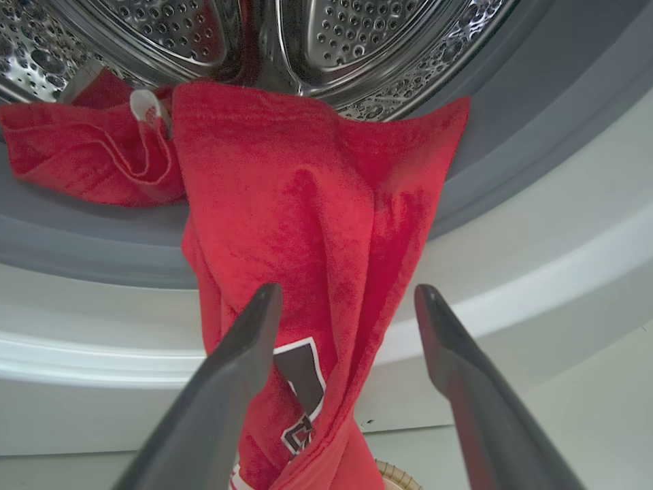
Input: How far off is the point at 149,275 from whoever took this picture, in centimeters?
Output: 15.8 cm
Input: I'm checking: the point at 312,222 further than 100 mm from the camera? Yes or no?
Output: Yes
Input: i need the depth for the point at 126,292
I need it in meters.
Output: 0.164 m
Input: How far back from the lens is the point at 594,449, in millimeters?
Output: 395 mm
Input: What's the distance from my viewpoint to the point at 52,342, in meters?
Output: 0.177 m
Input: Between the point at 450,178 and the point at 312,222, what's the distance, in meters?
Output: 0.054 m
